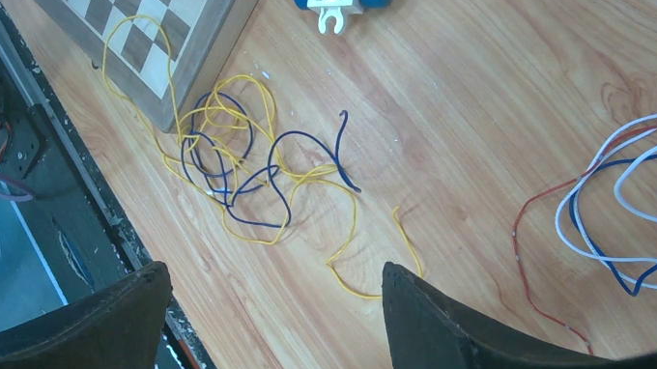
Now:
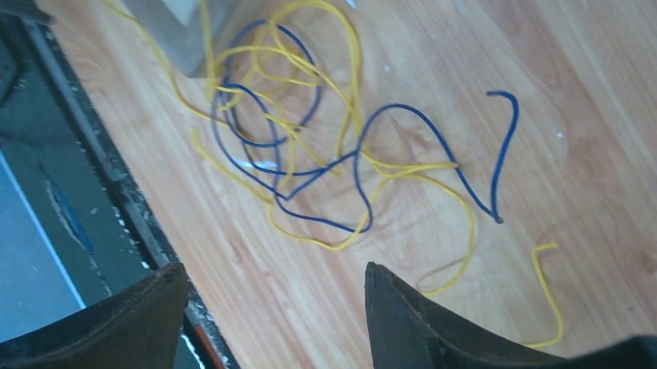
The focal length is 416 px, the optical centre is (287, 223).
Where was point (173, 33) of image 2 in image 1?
[154, 104]
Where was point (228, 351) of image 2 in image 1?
[206, 357]
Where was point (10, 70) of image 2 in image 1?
[35, 147]
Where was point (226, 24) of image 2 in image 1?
[188, 95]
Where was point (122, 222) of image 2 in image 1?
[118, 256]
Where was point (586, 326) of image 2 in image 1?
[439, 267]
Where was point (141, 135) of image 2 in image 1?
[133, 183]
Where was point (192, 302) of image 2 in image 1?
[175, 317]
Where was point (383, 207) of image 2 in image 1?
[301, 207]
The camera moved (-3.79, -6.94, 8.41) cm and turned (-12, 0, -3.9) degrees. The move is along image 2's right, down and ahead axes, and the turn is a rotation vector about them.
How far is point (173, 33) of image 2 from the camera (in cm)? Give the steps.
Match in image 1: (154, 104)
Lens distortion: small
Corrected for the turn = (154, 104) rotated by (12, 0, 3.9) degrees = (154, -8)
Shift in y = -8 - 33 = -41 px
Pixels from centre = -8 - 223 = -231 px
Depth = (focal length × move down - pixels from centre × move ahead) / shift = (416 × (-6.94) - (-231) × 8.41) / (-41) = (-2887.04 - (-1942.71)) / (-41) = -944.33 / (-41) = 23.0 cm
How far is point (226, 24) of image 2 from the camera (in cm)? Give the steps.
Match in image 1: (188, 95)
Lens distortion: small
Corrected for the turn = (188, 95) rotated by (12, 0, 3.9) degrees = (191, -16)
Shift in y = -16 - 24 = -40 px
Pixels from centre = -16 - 223 = -239 px
Depth = (focal length × move down - pixels from centre × move ahead) / shift = (416 × (-6.94) - (-239) × 8.41) / (-40) = (-2887.04 - (-2009.99)) / (-40) = -877.05 / (-40) = 21.9 cm
